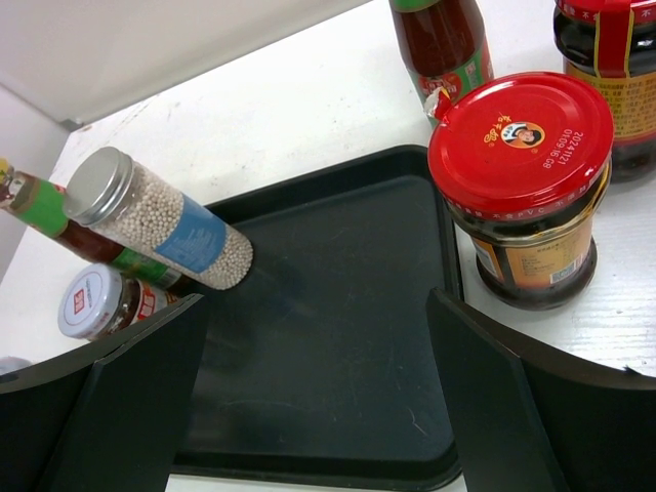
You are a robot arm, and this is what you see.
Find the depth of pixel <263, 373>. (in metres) 0.320 m
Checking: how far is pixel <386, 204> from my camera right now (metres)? 0.333 m
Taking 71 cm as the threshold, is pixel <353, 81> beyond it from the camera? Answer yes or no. No
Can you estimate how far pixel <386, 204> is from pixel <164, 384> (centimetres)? 25.2 cm
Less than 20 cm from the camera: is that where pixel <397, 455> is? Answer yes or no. No
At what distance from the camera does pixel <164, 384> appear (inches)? 4.3 in
